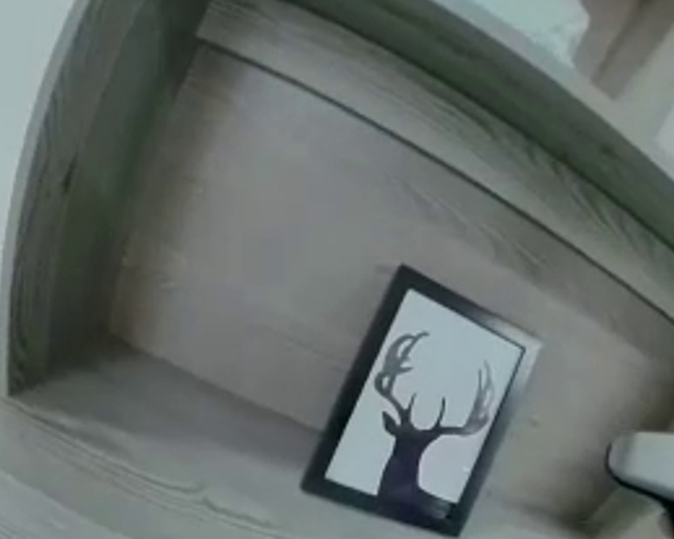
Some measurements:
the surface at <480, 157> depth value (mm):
302
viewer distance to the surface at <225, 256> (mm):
362
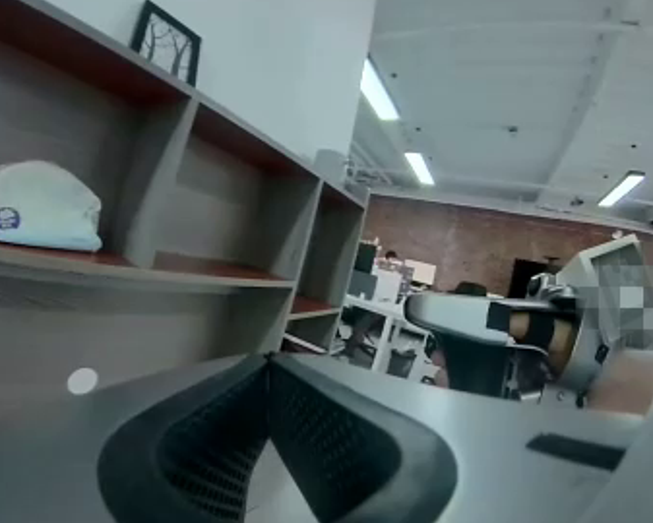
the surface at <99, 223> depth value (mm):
321
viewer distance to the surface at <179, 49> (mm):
329
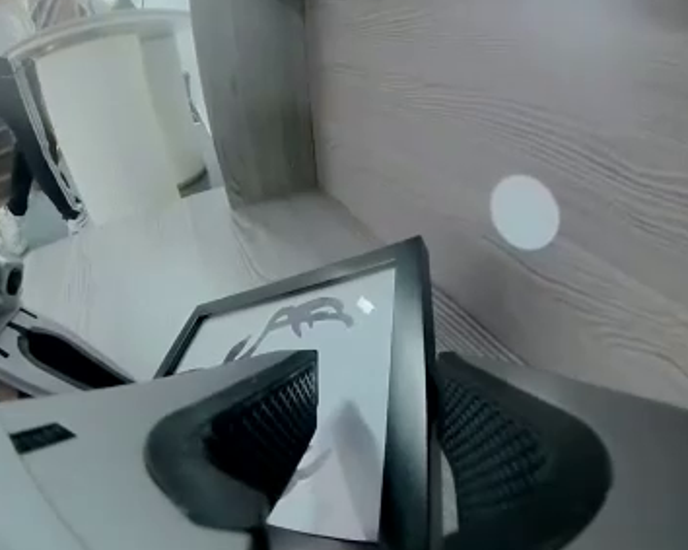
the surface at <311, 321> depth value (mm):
159
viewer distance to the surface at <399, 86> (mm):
201
